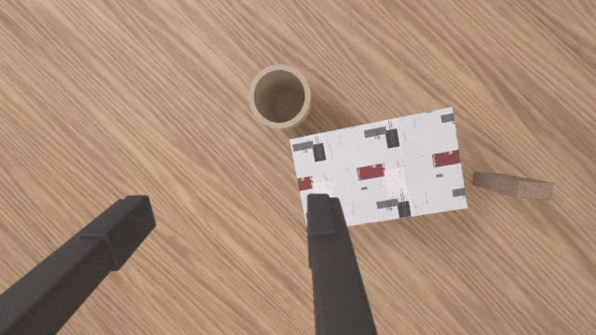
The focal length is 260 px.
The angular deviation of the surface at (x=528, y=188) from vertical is 90°.
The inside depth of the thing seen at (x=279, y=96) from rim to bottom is 52 millimetres.
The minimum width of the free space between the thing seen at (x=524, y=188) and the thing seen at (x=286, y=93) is 151 millimetres.
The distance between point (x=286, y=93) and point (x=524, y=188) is 194 millimetres.
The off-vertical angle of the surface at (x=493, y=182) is 0°.
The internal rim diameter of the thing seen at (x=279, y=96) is 38 millimetres.
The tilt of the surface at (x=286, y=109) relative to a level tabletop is 0°.
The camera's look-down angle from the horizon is 82°.
